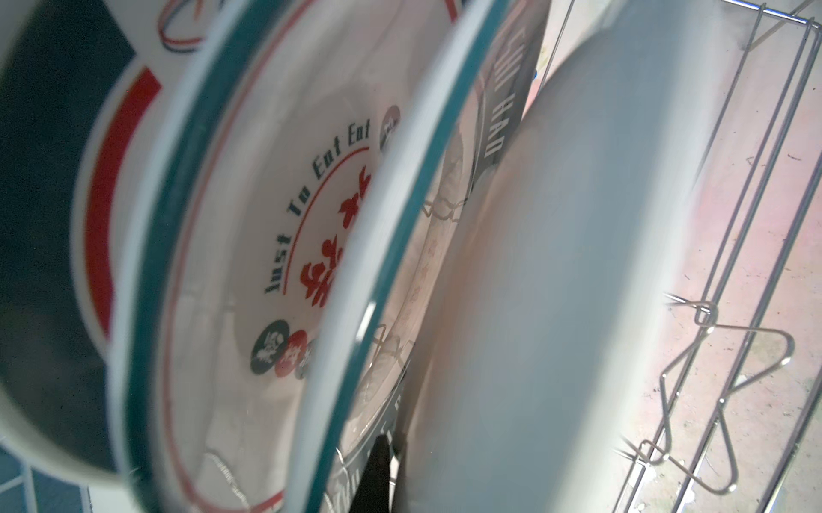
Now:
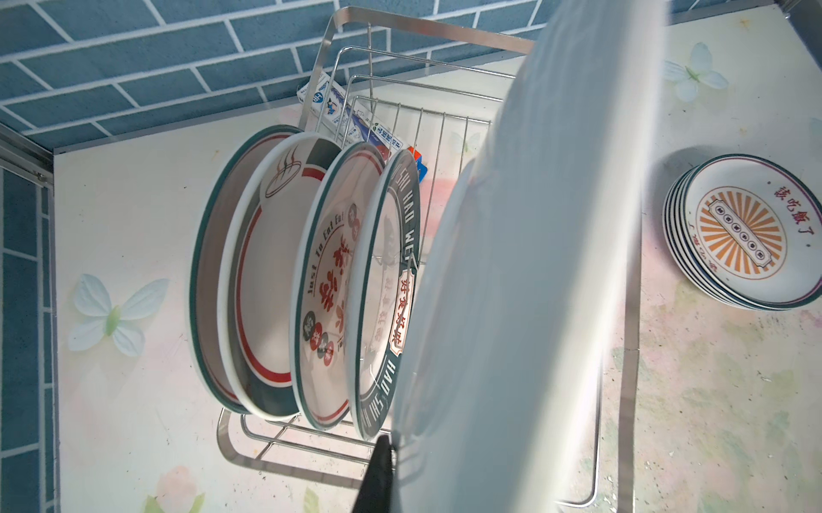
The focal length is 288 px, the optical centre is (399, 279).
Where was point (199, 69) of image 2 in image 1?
out of view
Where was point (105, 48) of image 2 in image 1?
out of view
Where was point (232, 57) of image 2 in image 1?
out of view
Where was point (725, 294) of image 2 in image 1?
out of view
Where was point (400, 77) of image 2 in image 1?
out of view
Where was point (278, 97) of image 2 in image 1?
out of view
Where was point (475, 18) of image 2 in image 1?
out of view
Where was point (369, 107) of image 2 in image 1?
out of view
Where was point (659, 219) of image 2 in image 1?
out of view
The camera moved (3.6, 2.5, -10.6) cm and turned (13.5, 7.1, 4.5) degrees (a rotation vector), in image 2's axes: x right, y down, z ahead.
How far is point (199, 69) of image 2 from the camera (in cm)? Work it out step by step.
Same point in image 1: out of view, so can't triangulate
Depth by eye ≈ 35.7 cm
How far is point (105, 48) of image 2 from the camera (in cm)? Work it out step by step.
Same point in image 1: out of view, so can't triangulate
Depth by eye ≈ 31.0 cm
